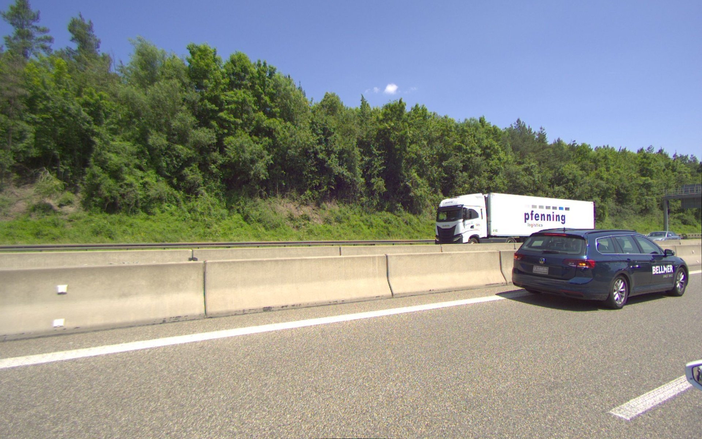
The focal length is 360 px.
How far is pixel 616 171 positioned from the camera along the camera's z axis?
73459 mm

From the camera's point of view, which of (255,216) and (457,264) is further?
(255,216)

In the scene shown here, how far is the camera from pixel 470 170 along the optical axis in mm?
52067

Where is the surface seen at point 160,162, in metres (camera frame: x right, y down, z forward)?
(-16.65, -4.91, 31.03)

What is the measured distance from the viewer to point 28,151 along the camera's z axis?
26828mm

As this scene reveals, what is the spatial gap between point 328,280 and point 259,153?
29.0 m

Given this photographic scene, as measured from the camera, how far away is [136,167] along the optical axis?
98.6 ft

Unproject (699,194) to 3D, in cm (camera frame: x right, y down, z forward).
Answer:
(5921, -452, 6166)

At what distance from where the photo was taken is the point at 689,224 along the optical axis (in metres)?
77.0

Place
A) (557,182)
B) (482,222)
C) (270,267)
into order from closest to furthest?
(270,267) < (482,222) < (557,182)

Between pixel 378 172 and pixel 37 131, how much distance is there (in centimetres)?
3186

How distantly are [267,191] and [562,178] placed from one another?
52748 millimetres

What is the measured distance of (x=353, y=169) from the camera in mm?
40837

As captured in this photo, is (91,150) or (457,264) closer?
(457,264)

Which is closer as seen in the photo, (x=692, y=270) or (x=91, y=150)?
(x=692, y=270)

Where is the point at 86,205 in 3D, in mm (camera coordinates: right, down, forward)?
(-20622, -1255, 27823)

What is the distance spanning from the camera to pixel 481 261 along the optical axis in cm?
888

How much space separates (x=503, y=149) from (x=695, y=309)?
56321 millimetres

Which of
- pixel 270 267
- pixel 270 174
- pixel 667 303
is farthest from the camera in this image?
pixel 270 174

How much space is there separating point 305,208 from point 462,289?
3068 centimetres

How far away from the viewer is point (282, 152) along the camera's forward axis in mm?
38242

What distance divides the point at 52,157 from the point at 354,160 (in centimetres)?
2768

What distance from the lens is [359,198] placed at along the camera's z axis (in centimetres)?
4155
